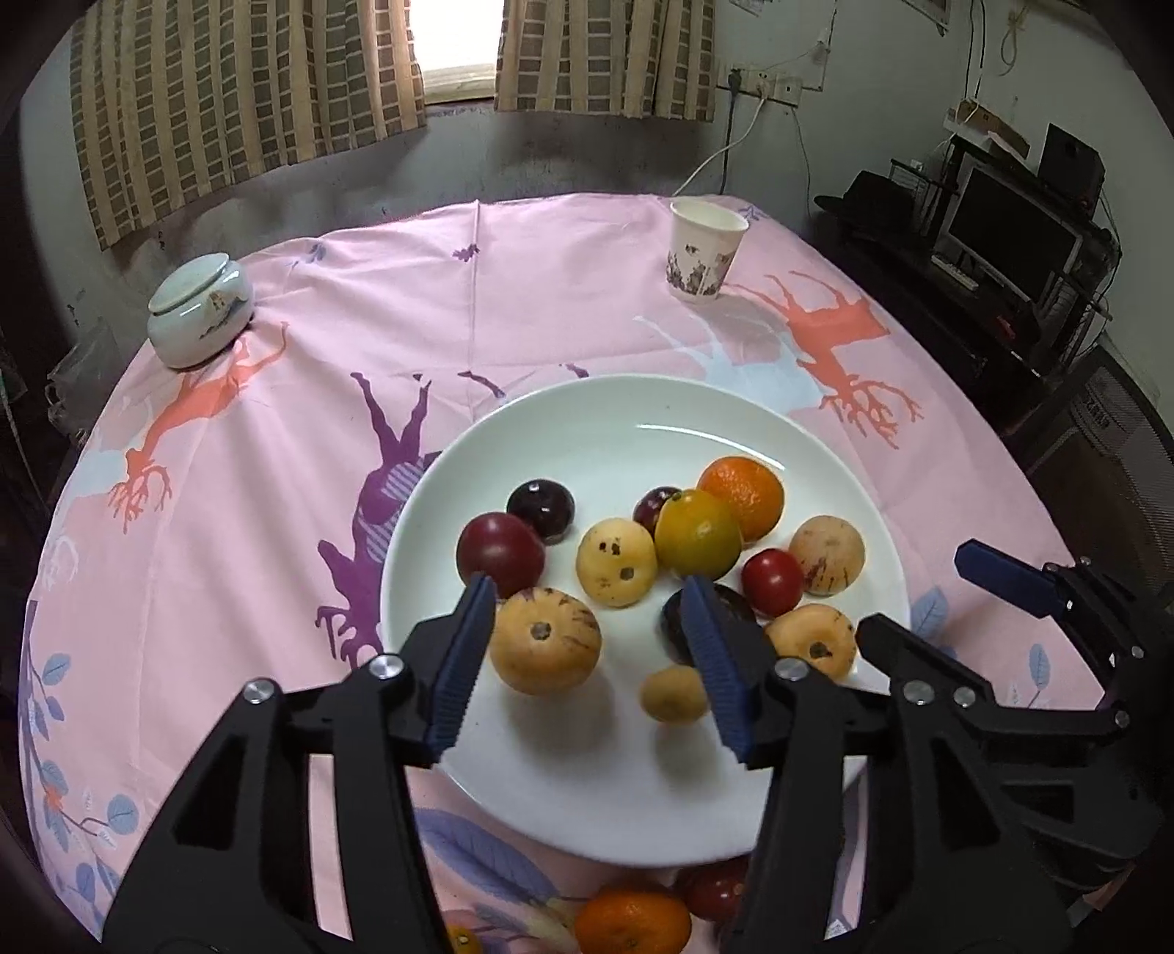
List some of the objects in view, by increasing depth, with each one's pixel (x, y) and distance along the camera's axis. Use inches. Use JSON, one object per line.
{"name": "small brown fruit", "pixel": [674, 694], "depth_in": 6.0}
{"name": "white plate", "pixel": [584, 771], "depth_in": 6.2}
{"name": "small brown fruit", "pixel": [544, 641], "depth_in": 6.5}
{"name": "red cherry tomato", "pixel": [502, 546], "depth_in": 7.4}
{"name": "red cherry tomato", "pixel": [773, 580], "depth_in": 7.6}
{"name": "white paper cup", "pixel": [706, 236], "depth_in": 13.2}

